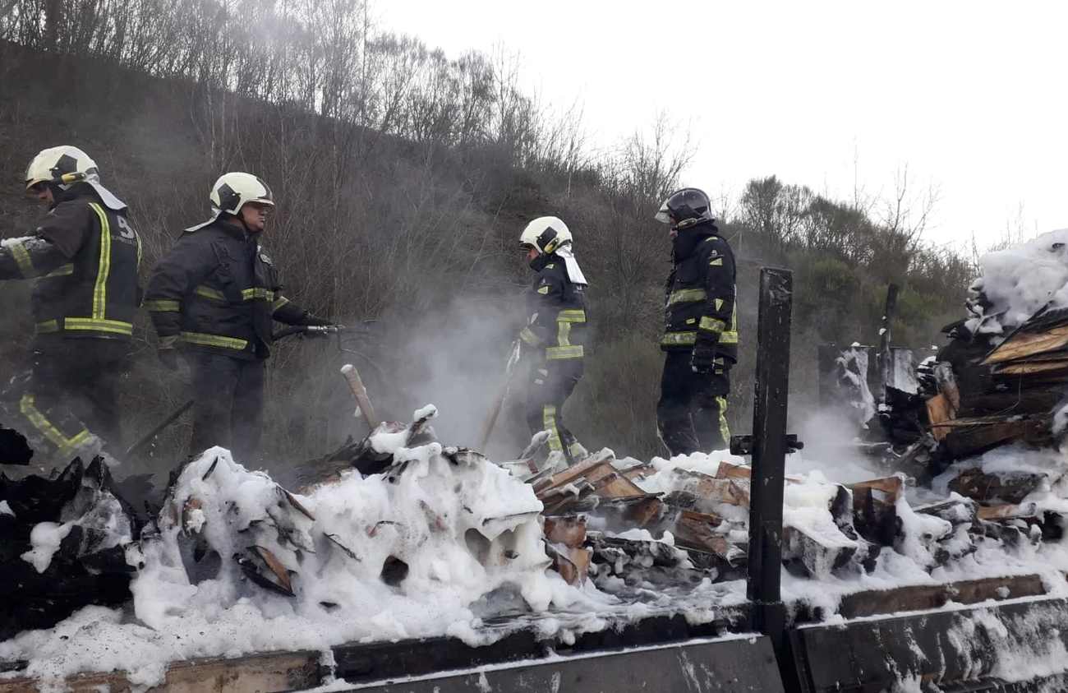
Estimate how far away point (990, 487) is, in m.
3.412
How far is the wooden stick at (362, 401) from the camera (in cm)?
375.6
